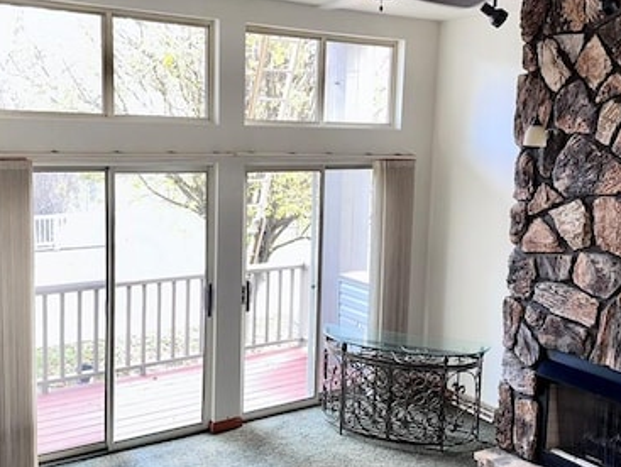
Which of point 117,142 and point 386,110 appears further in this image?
point 386,110

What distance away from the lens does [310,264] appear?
5800 mm

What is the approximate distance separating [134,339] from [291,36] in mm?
2522

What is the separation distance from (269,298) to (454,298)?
1507 mm

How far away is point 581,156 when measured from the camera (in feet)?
14.6

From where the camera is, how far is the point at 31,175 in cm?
428

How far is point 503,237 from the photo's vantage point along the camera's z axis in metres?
5.43

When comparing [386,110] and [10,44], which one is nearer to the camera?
[10,44]

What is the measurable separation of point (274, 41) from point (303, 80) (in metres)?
0.38

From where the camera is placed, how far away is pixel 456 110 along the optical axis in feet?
18.9

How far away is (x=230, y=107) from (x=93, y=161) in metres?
1.02

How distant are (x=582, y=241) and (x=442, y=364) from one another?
1251mm

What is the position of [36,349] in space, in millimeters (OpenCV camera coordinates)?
(-1844, 778, 4867)

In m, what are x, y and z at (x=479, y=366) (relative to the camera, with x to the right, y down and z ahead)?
(1.17, 0.92, 5.03)

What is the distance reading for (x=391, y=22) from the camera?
564cm

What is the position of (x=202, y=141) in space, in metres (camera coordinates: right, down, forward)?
(-0.74, -0.63, 4.92)

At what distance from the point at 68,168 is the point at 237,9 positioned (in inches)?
61.7

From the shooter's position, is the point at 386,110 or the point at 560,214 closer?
the point at 560,214

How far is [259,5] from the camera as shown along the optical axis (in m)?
4.98

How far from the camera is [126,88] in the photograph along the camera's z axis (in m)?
4.70

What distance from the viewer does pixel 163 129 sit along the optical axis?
4.76 m
